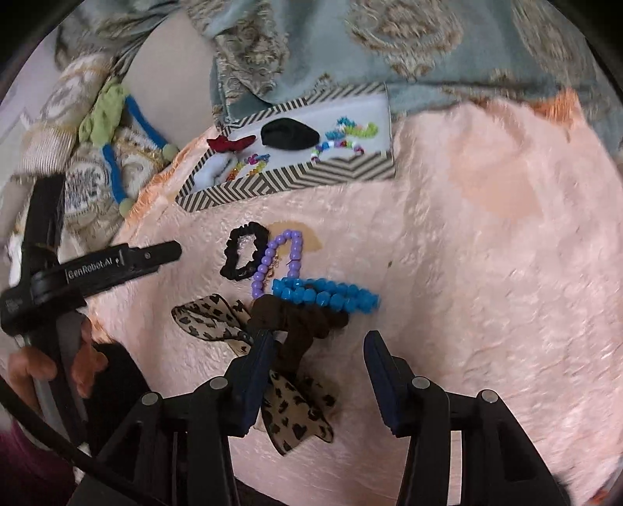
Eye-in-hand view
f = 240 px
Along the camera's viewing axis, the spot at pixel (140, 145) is 0.62 m out.
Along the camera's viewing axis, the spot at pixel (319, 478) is 0.12 m out.
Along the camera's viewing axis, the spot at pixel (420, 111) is 0.27 m out.
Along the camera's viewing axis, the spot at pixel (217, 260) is 0.26 m out.
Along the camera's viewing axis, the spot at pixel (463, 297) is 0.14 m out.
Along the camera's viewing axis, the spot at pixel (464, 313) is 0.13 m out.
